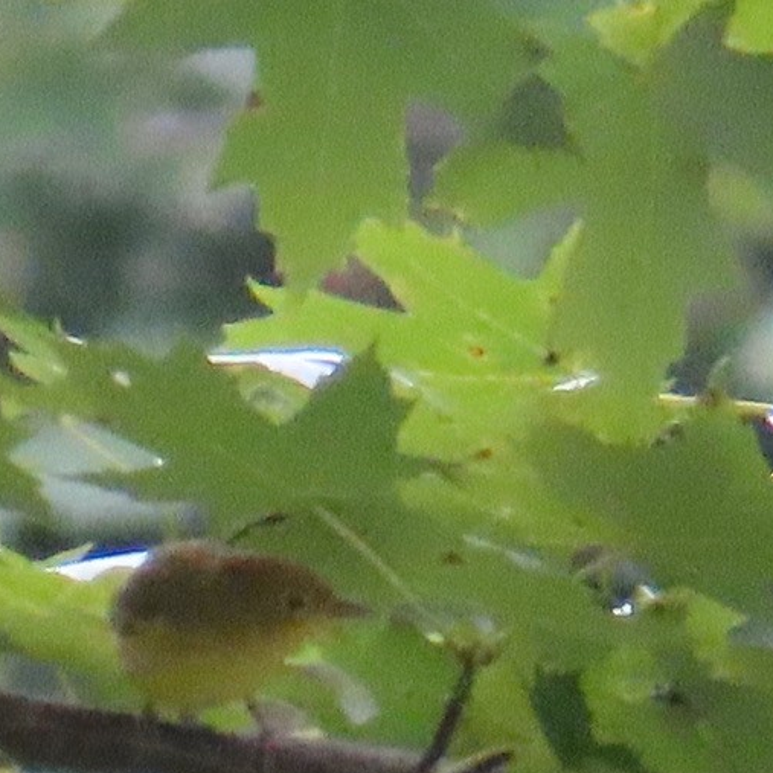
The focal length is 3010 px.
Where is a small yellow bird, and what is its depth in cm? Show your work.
Location: (217, 622)
Endpoints: (119, 644), (360, 606)
Size in the image = √((360 − 119)² + (644 − 606)²) = 244 px
True size ≈ 7.9 cm
Distance = focal length × true size ÷ size in the image = 3010 × 7.9 ÷ 244 = 97.5 cm
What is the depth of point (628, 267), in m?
0.975
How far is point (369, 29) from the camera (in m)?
0.915
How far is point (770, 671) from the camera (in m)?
0.933
